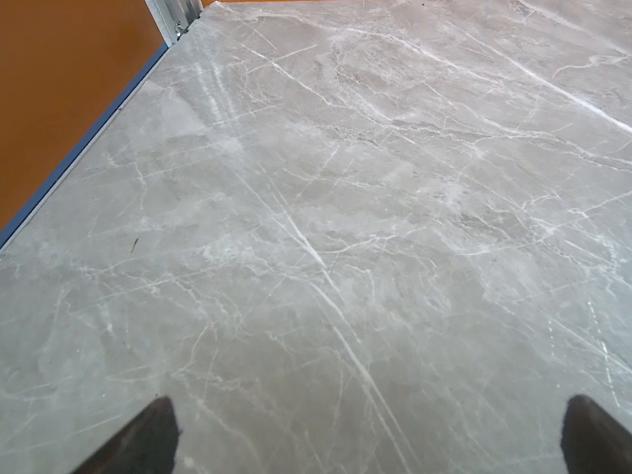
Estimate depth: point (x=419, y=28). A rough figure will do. about 0.32 m
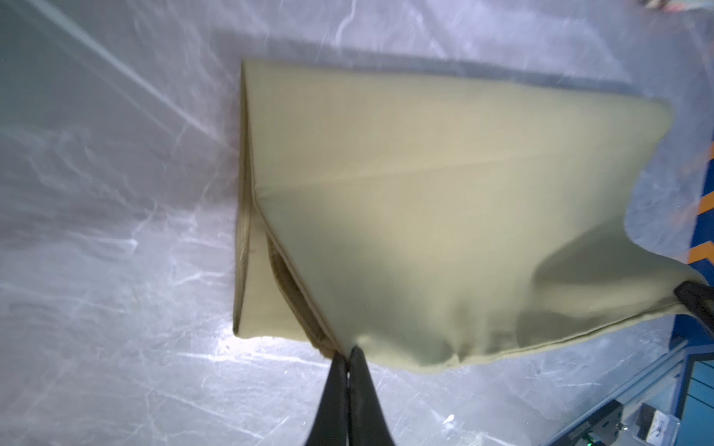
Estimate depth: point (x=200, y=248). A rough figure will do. about 0.14 m
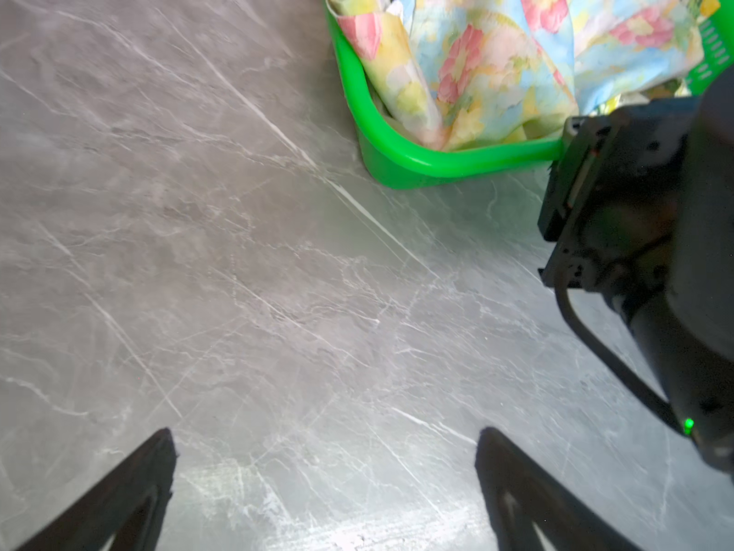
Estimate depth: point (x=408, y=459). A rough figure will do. about 0.25 m
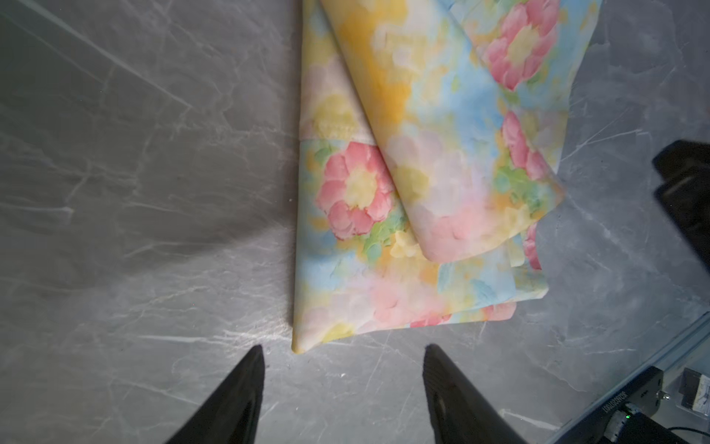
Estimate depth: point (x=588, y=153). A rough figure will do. about 0.23 m
